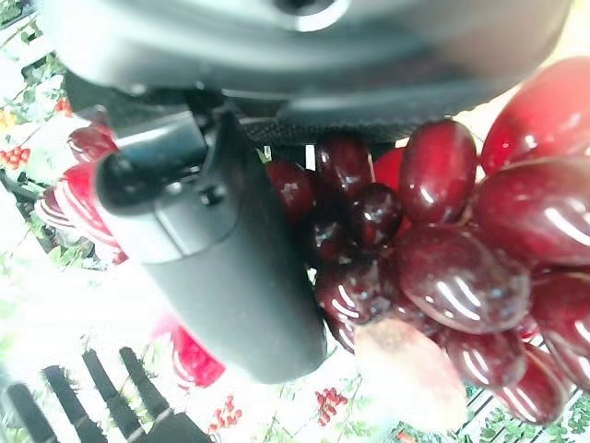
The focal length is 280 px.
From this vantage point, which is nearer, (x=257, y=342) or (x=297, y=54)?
(x=297, y=54)

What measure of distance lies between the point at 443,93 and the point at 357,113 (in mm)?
18

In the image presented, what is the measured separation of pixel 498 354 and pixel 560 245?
38 mm

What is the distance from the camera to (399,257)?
0.077 metres

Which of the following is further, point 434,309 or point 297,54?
point 434,309

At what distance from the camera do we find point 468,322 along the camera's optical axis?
6.4 cm

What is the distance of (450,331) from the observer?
84 mm

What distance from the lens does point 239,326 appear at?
76 millimetres

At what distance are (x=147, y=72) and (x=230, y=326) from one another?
0.061m

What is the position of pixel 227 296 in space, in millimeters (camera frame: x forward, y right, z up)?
(68, -16, -16)

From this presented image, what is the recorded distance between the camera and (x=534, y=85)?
7.0 centimetres

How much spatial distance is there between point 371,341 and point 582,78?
3.30 inches

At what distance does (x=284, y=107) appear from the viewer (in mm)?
60

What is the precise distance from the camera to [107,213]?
0.053m

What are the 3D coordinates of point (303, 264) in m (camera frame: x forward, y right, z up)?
(0.090, 0.003, -0.011)

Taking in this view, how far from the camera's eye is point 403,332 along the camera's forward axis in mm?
82

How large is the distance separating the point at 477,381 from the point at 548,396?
0.070 feet

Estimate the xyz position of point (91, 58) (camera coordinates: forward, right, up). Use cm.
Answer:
(4.6, -3.3, 2.8)

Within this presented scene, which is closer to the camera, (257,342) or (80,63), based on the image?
(80,63)

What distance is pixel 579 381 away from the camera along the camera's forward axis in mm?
71
